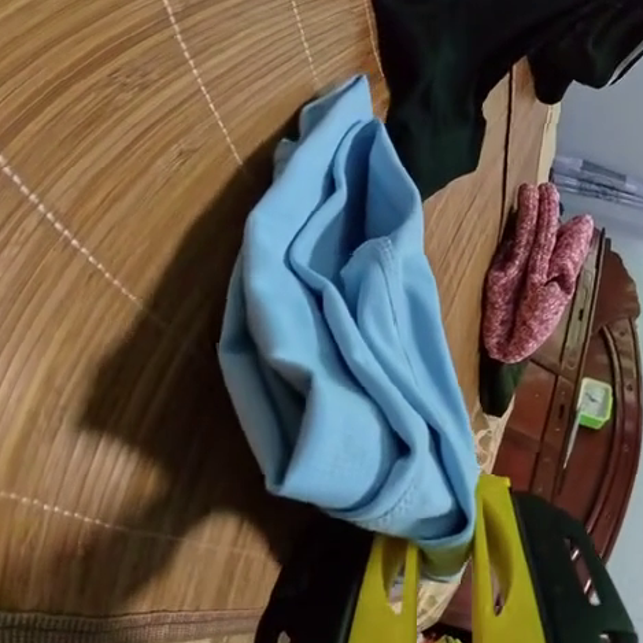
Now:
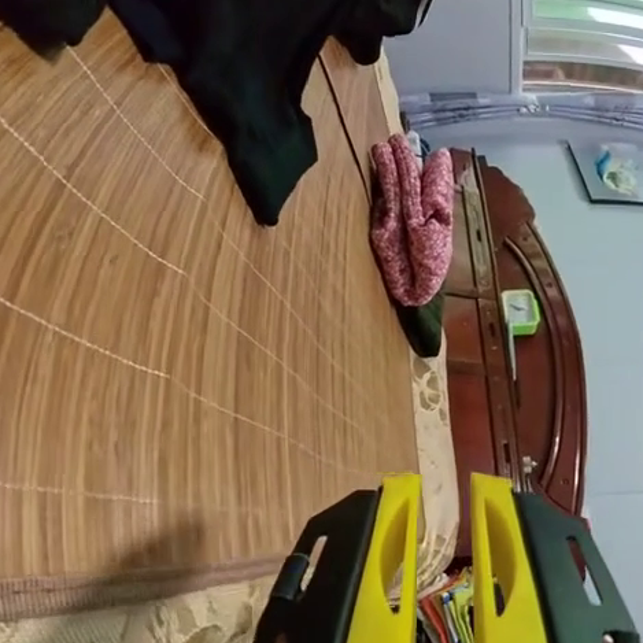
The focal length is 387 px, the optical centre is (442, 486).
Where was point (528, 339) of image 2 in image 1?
[591, 432]
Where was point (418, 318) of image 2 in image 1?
[498, 375]
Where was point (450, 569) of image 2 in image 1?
[430, 632]
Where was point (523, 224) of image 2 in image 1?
[624, 319]
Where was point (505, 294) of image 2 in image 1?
[585, 380]
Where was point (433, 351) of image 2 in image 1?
[499, 412]
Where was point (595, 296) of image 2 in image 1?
out of view
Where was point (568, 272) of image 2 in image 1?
out of view
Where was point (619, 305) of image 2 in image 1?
out of view
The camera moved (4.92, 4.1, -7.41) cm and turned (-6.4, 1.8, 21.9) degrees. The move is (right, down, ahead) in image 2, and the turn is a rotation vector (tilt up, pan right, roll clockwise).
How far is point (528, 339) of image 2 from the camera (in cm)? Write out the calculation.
Same point in image 1: (591, 432)
Lens distortion: too large to triangulate
Depth ≈ 177.5 cm
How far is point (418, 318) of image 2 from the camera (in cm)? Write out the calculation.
Same point in image 1: (498, 375)
Lens distortion: too large to triangulate
Depth ≈ 117.5 cm
